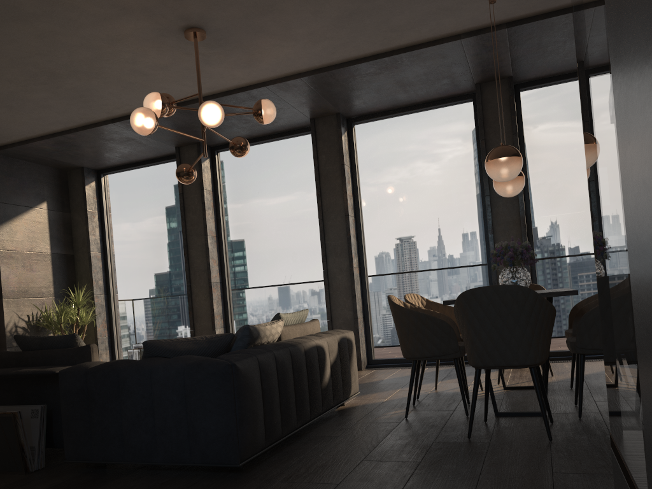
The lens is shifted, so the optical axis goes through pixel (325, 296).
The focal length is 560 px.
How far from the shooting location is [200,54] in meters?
4.88

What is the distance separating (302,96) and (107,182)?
12.0ft

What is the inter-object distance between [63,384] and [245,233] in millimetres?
4468

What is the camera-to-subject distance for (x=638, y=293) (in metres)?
0.50

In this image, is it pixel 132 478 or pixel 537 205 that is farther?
pixel 537 205

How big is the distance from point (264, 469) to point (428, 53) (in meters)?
4.04

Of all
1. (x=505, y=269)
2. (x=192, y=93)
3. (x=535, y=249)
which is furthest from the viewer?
(x=535, y=249)

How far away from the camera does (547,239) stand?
6051 millimetres

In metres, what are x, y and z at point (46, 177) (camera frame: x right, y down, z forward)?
(-3.81, -1.62, 7.68)

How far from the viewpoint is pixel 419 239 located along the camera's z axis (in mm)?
6537

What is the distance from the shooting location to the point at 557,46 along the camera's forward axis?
17.1ft

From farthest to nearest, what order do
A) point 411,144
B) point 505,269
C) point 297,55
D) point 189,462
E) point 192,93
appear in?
point 411,144 > point 192,93 > point 297,55 > point 505,269 > point 189,462

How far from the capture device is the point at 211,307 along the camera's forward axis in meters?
7.20

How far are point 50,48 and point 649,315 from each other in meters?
5.18

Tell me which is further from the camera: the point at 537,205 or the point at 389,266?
the point at 389,266

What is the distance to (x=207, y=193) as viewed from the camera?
7.27 metres

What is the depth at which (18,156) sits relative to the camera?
23.5ft

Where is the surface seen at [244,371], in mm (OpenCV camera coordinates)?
(-406, 375, 2792)

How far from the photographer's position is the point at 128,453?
9.63ft

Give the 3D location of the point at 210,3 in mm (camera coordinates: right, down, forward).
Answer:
(-839, -2125, 4084)

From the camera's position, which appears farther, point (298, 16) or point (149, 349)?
point (298, 16)

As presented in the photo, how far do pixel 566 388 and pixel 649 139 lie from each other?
4.33 metres

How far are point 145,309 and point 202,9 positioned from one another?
4.71 m
